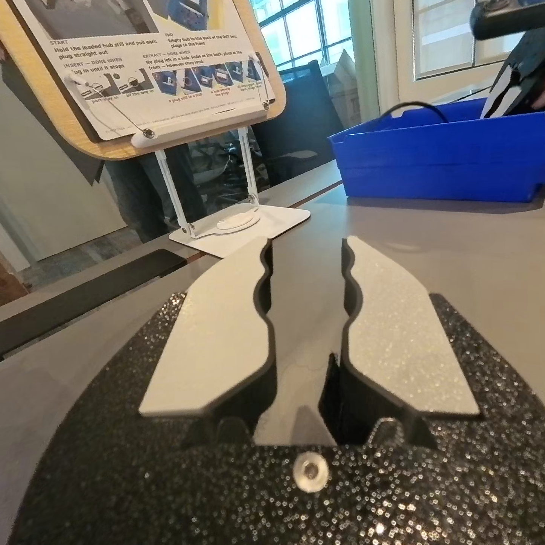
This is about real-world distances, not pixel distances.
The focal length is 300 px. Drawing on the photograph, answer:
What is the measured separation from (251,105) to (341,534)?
499mm

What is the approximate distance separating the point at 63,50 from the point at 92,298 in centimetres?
28.0

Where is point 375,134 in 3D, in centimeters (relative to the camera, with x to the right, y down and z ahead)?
(14.8, -19.6, 40.3)

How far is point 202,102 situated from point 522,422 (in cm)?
47.8

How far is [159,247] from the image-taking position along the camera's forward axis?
0.529 meters

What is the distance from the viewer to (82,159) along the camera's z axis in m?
1.231

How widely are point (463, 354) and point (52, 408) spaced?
0.294 metres

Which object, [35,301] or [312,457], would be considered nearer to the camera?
[312,457]

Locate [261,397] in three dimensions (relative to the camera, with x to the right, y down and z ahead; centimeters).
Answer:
(-0.2, 2.9, 7.5)

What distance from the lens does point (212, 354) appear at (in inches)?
3.04

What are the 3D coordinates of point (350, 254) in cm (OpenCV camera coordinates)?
(3.0, -0.7, 11.2)

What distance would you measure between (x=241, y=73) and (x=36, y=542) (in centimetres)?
53.7

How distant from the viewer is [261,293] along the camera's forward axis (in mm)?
98

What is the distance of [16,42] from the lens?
0.329m

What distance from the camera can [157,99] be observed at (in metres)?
0.396

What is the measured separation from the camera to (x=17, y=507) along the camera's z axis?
0.194 m

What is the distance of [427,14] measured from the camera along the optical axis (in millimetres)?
3252

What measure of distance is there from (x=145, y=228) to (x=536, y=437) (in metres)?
1.600

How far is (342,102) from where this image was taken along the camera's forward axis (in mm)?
3839
